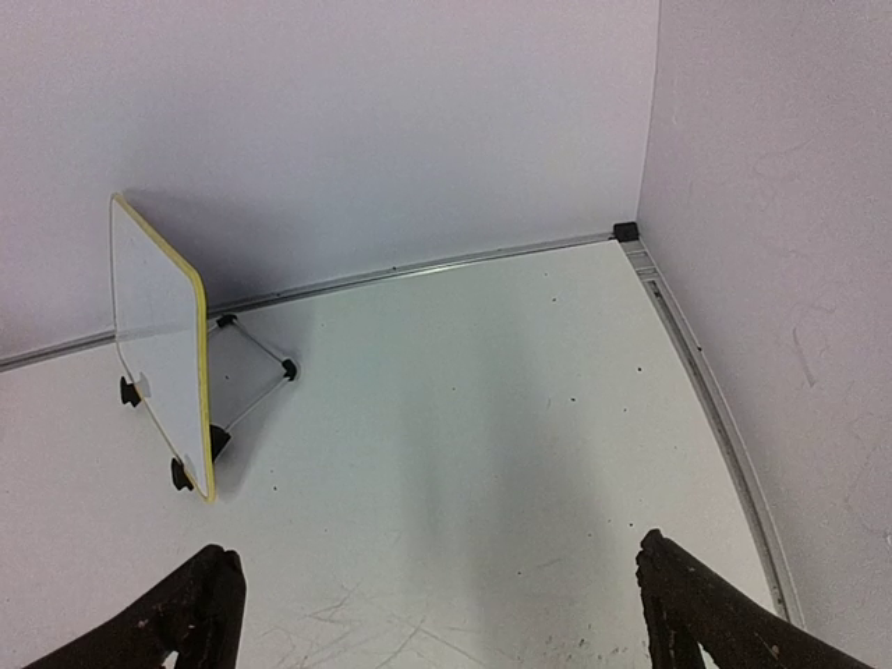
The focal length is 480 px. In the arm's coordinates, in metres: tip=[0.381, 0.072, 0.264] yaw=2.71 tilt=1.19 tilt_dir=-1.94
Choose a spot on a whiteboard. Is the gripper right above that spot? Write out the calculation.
Whiteboard: pixel (156, 286)
Where the gripper would land: (498, 650)
Error right in the picture ≈ -0.247 m
Error up in the picture ≈ 0.234 m
Picture right, in the arm's axes = (cos(yaw), sin(yaw)) = (cos(2.71), sin(2.71)) = (-0.908, 0.418)
Picture up, in the arm's axes = (-sin(yaw), cos(yaw)) = (-0.418, -0.908)
Move = error right × picture right + error up × picture up = -0.247 × (-0.908, 0.418) + 0.234 × (-0.418, -0.908) = (0.126, -0.316) m
Goal = tip + move = (0.381, 0.072) + (0.126, -0.316) = (0.507, -0.244) m
Length of the move = √(0.126² + (-0.316)²) = 0.340 m
Lined up (within 0.02 m)? 0.340 ≥ 0.02, so no
